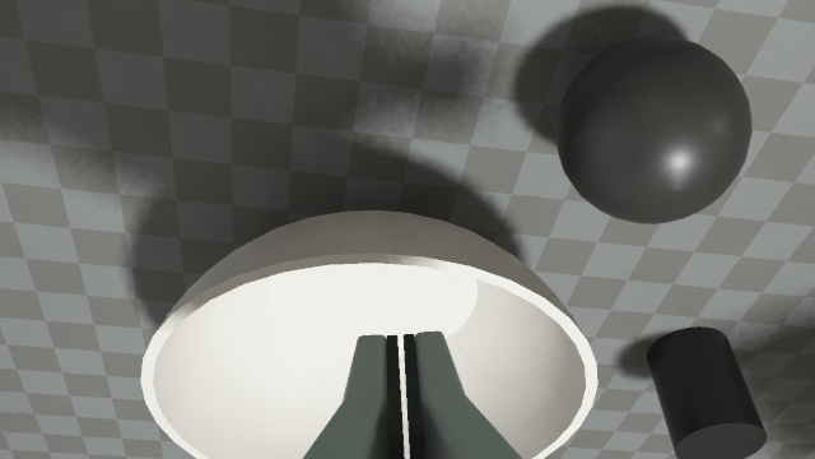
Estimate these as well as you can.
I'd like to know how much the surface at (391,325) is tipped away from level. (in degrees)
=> 0
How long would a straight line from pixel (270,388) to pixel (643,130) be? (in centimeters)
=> 15
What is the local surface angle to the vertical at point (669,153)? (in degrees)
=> 65
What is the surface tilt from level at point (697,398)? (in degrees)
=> 90
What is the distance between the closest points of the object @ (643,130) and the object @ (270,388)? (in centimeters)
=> 2
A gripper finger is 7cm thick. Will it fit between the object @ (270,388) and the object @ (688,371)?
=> no
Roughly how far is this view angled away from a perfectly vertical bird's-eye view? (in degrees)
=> 45
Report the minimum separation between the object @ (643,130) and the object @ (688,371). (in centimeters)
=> 9
